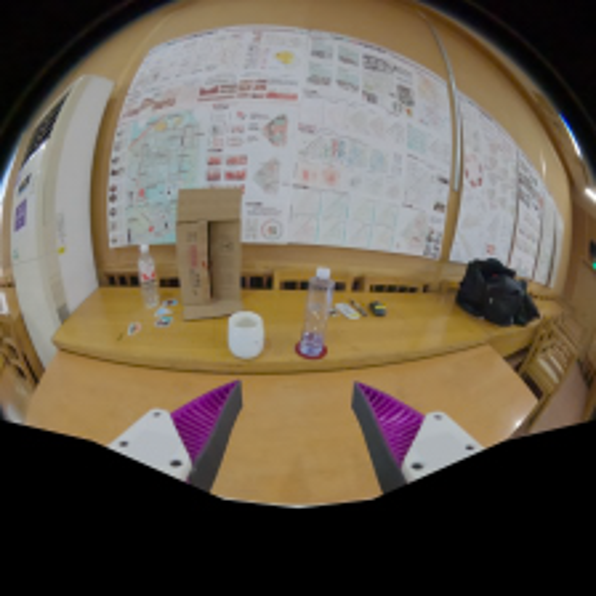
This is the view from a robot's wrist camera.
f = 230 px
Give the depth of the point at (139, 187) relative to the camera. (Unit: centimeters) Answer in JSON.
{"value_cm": 72.4}
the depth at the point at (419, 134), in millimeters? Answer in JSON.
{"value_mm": 786}
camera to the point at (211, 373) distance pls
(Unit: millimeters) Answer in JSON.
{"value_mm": 568}
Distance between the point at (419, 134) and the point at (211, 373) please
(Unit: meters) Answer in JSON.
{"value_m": 1.295}
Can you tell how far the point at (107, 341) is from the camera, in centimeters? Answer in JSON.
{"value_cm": 51.8}
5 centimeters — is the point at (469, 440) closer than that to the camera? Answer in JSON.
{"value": false}
